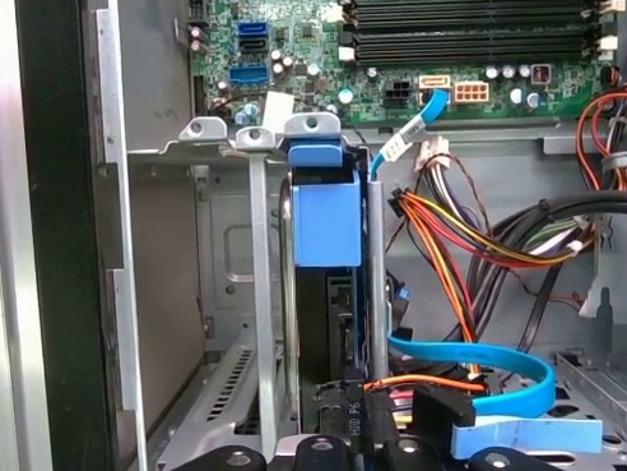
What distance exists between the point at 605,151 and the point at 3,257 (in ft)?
1.24

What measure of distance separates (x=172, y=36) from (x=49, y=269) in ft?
0.55

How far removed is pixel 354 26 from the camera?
28.2 cm

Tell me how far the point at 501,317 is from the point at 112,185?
0.25m

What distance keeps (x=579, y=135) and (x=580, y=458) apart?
0.17 metres

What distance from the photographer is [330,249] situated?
16.1 cm

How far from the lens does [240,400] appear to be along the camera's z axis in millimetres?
238

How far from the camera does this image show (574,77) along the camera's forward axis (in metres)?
0.28

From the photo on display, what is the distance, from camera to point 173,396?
24.9 centimetres

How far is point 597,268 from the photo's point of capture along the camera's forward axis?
0.26m

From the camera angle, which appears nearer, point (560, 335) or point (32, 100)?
point (32, 100)

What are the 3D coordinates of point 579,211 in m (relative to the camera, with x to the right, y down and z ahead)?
(0.131, -0.012, 0.245)

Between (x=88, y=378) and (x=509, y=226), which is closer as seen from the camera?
(x=88, y=378)

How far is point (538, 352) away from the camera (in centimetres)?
32.0

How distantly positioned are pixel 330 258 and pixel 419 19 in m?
0.19

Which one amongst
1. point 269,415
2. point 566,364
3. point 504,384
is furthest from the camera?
point 566,364

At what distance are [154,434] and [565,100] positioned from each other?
278 millimetres

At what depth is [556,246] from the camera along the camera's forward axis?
0.27m

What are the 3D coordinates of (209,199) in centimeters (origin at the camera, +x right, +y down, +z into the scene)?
(-6.5, -2.3, 31.8)

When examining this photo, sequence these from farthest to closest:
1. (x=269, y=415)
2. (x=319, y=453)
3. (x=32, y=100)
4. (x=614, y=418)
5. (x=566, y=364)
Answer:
(x=566, y=364) > (x=614, y=418) > (x=269, y=415) > (x=32, y=100) > (x=319, y=453)

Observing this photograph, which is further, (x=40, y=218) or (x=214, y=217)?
(x=214, y=217)

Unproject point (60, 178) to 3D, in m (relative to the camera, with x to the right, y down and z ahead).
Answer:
(-0.073, -0.017, 0.146)

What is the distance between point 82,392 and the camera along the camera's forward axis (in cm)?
15.3
